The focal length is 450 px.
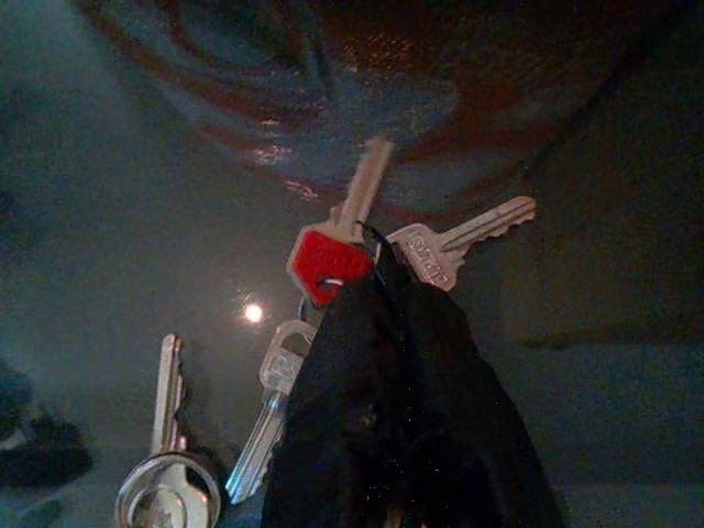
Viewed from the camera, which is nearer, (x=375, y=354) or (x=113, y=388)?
(x=375, y=354)

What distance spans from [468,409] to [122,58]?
142 mm

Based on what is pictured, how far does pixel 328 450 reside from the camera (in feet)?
0.199

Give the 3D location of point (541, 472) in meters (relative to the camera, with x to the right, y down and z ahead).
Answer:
(0.026, 0.030, 0.062)

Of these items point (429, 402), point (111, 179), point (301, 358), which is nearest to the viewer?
point (429, 402)

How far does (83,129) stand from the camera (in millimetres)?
132

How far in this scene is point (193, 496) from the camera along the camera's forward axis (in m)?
0.097

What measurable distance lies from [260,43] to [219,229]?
6.1 cm

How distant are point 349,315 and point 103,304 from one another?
0.240ft

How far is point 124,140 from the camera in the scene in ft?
0.426

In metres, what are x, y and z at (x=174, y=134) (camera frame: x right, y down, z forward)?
(-0.052, -0.036, 0.129)

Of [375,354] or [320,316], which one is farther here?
[320,316]

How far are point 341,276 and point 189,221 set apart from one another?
4.5cm

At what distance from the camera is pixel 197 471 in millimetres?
96

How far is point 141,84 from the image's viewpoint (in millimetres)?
134

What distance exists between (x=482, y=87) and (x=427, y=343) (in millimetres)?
86

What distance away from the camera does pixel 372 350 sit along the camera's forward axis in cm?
7.2

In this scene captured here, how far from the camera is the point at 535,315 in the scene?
10.8 cm

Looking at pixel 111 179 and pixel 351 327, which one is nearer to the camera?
pixel 351 327

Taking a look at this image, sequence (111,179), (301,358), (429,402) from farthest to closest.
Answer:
(111,179) → (301,358) → (429,402)

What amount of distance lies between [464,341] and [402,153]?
0.065 metres

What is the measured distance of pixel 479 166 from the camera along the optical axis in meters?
0.121

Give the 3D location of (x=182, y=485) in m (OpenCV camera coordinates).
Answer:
(-0.037, 0.050, 0.097)
